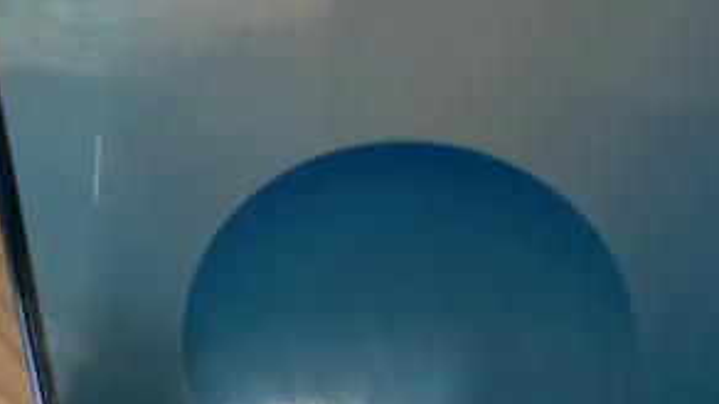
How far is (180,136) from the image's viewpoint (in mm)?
73

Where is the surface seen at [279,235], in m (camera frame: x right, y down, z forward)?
(-0.007, 0.003, 0.075)

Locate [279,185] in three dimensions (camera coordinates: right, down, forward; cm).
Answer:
(-0.7, -0.1, 7.4)

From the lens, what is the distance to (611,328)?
0.075 metres

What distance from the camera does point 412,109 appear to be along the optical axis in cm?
7.1

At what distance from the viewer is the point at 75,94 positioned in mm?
73

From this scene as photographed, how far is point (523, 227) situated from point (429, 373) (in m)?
0.017

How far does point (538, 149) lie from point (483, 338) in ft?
0.063

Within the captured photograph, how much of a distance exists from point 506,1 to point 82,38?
0.119ft

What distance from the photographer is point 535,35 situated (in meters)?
0.068

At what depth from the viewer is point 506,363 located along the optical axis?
77 millimetres

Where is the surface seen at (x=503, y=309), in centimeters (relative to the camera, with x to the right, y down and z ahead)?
(1.4, 1.0, 7.5)

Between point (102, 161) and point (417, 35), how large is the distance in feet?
0.100

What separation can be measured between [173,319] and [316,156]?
22 millimetres

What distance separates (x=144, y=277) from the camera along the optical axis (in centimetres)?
7.8

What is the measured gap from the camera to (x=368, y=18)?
69mm

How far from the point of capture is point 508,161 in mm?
71
